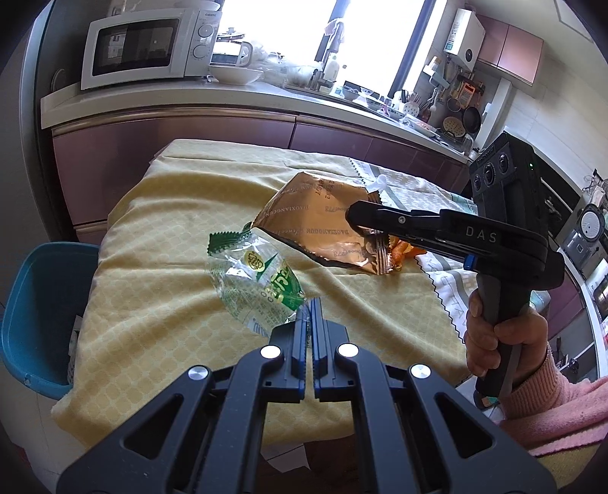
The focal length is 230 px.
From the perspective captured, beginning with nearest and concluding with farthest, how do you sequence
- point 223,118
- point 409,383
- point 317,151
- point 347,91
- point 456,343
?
point 409,383 < point 456,343 < point 223,118 < point 317,151 < point 347,91

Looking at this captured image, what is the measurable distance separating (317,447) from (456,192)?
181.2cm

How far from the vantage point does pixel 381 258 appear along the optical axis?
157 millimetres

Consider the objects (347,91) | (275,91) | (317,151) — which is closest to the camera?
(275,91)

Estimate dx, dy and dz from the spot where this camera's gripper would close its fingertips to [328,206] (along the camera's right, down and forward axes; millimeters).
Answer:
(16, -64, 43)

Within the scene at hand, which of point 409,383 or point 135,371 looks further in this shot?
point 135,371

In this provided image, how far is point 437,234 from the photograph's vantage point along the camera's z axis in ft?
0.42

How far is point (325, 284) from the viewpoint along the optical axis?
21.6 cm

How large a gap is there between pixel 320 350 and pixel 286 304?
2.9 centimetres

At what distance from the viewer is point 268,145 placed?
0.65m

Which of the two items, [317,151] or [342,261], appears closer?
[342,261]

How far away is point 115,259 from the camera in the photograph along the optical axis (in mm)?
158

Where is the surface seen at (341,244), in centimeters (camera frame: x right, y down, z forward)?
(2.4, -0.1, 16.2)

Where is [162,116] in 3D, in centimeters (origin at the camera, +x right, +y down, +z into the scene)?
(-35.1, -31.7, 42.8)

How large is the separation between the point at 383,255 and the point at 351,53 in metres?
1.59

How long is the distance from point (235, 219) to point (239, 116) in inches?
17.25

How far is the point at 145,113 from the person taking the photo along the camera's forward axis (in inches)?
15.67

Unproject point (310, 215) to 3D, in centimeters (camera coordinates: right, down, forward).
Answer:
(0.3, -2.2, 16.7)

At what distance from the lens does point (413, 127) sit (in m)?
1.19

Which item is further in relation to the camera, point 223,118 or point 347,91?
point 347,91

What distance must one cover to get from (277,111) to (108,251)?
1.909 ft

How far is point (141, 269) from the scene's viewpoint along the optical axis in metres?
0.17

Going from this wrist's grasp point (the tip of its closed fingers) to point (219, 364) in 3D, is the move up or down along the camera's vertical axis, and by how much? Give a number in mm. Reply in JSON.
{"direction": "down", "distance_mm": 46}

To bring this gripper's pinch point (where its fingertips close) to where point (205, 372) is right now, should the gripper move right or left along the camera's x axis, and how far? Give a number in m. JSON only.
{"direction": "left", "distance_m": 0.034}

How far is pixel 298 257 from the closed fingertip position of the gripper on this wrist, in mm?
105

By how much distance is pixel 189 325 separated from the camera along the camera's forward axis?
0.491 ft

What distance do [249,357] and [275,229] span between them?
10.2 centimetres
